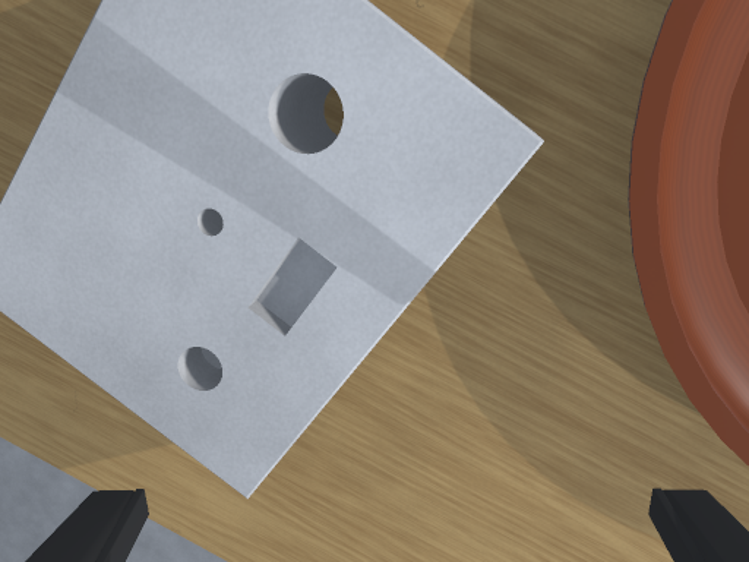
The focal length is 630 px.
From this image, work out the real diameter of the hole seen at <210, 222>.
~0.5cm

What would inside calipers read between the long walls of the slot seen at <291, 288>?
~0.9cm

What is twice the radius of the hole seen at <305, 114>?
~1.3cm

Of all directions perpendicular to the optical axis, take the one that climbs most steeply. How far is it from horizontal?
~19 deg

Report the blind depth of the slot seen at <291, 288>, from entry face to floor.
~0.4cm

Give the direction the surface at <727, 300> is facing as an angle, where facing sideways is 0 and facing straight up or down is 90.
~68 deg

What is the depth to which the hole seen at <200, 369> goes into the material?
~1.0cm

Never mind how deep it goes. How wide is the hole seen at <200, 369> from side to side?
~0.9cm

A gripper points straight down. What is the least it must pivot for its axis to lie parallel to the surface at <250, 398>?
~90 deg

